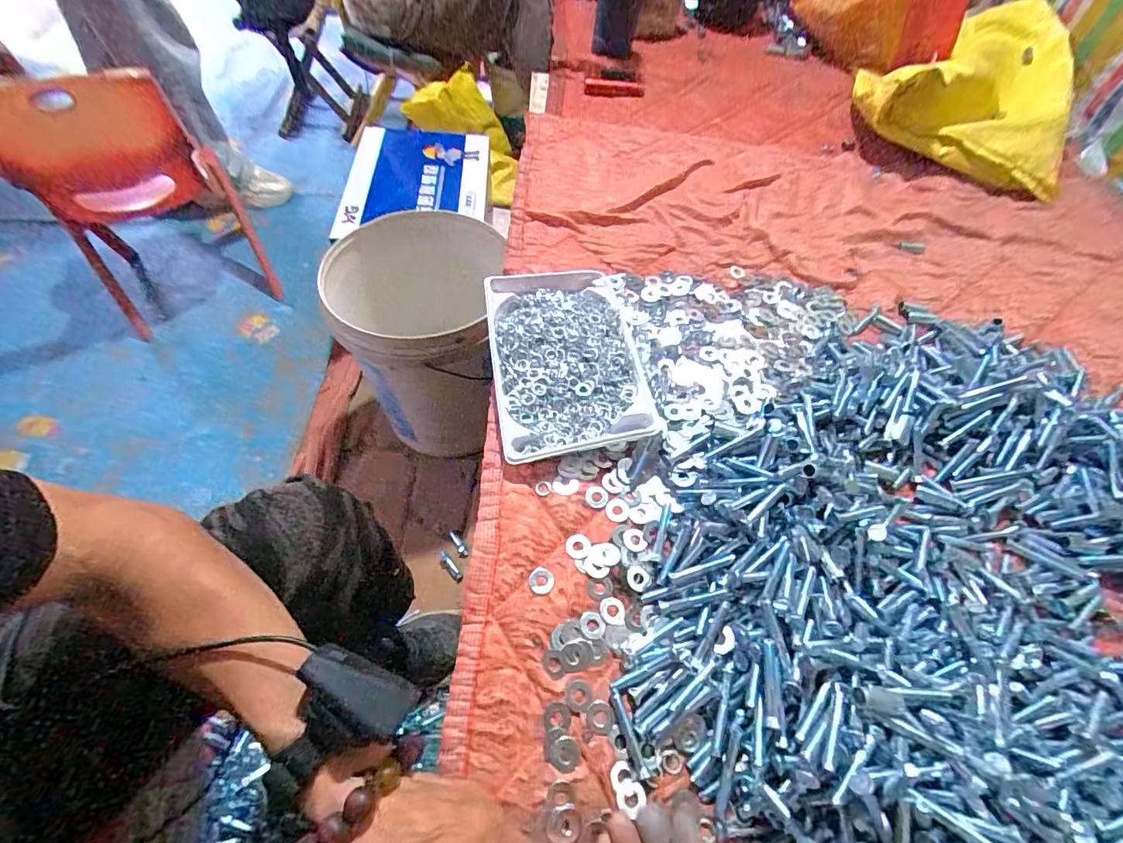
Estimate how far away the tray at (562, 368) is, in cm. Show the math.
Endpoints: (549, 272), (582, 452)
Real size ≈ 19.9 cm
Size in pixels = √((582 − 549)² + (452 − 272)²) = 183 px
Focal length ≈ 480 px
Depth = focal length × real size / size in pixels = 480 × 19.9 / 183 = 52.2 cm
